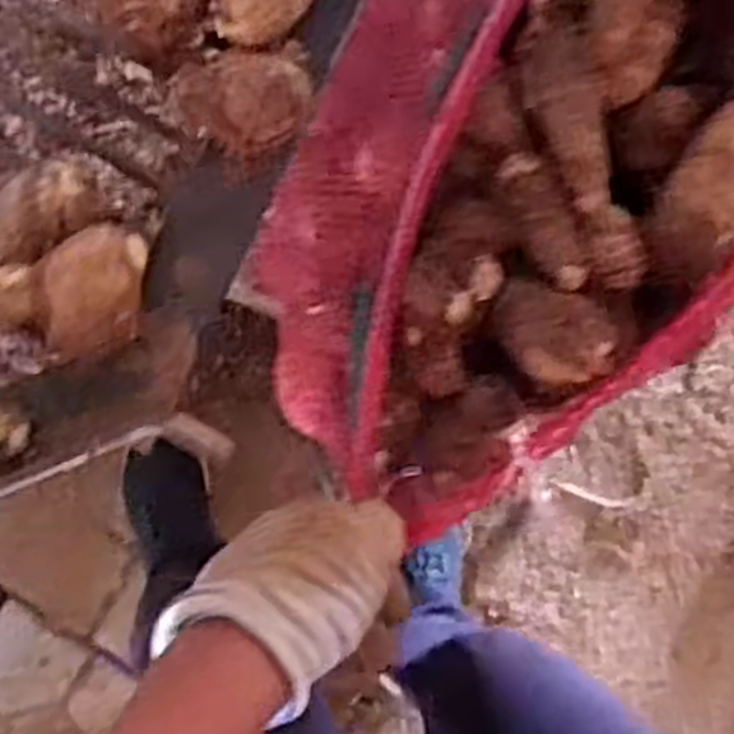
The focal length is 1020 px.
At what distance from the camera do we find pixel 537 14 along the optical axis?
0.498 metres

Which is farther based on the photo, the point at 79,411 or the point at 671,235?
the point at 671,235

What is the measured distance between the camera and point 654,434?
128.9 cm

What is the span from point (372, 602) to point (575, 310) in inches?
7.26

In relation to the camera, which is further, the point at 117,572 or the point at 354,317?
the point at 117,572

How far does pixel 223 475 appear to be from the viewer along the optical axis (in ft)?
4.029

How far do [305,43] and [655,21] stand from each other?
0.664ft

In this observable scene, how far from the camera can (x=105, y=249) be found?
0.353 metres

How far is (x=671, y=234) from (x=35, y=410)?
0.319m

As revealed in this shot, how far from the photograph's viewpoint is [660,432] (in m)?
1.291

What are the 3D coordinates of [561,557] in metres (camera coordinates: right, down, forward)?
(0.232, 0.227, 1.283)

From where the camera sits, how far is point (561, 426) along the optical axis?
19.52 inches

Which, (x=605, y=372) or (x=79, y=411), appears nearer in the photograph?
(x=79, y=411)

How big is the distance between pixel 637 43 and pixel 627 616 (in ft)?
3.077

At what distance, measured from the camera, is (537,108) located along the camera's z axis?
50.7 centimetres

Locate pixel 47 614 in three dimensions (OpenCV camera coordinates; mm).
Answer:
(-387, 300, 1230)

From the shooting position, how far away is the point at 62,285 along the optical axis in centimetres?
35.9

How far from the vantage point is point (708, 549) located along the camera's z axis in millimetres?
1316

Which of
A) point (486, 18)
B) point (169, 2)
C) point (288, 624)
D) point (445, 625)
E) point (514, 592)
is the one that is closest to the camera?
point (169, 2)

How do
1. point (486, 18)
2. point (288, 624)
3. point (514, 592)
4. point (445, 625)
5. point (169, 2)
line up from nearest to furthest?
point (169, 2), point (288, 624), point (486, 18), point (445, 625), point (514, 592)

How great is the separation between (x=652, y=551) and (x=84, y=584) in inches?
27.18

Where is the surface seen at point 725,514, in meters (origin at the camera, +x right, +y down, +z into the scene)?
(0.434, 0.178, 1.318)

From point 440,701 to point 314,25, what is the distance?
62.4 centimetres
